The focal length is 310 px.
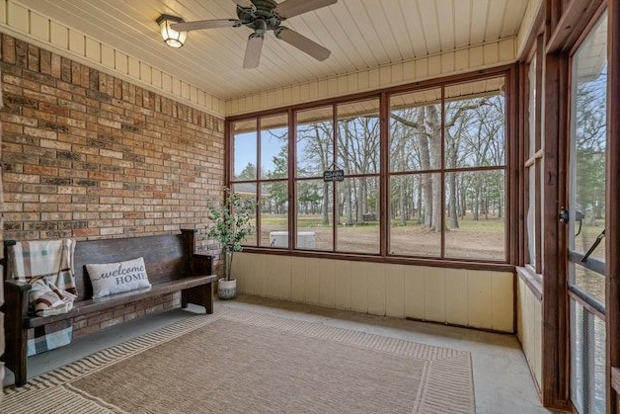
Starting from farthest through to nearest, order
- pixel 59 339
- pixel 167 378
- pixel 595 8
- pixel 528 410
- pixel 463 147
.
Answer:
1. pixel 463 147
2. pixel 59 339
3. pixel 167 378
4. pixel 528 410
5. pixel 595 8

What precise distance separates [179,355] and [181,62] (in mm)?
3204

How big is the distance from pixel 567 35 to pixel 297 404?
286 cm

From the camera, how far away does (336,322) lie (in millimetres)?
3609

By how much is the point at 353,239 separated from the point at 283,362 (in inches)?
76.0

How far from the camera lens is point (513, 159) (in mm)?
3248

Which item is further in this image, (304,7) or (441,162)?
(441,162)

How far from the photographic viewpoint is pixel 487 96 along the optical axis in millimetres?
3521

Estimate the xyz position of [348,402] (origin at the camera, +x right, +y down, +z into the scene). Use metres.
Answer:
(0.26, 1.32, 2.12)

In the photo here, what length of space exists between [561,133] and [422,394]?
1.98 meters

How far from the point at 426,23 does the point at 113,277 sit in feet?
12.8

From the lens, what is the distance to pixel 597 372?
5.38 ft

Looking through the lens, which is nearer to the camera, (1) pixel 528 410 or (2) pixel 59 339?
(1) pixel 528 410

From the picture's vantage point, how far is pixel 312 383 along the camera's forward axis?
2.34 metres

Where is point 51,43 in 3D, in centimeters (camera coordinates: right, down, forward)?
(-239, -151, 291)

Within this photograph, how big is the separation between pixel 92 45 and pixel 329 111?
9.03ft

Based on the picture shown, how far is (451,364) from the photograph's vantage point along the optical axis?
2.61 meters

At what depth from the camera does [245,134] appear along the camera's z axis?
16.4 feet

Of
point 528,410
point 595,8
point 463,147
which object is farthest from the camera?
point 463,147

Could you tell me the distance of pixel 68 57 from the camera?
3.06 meters

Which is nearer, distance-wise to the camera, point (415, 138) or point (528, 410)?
point (528, 410)

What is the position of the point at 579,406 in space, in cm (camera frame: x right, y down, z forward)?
(160, 118, 186)

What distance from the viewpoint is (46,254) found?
2811mm
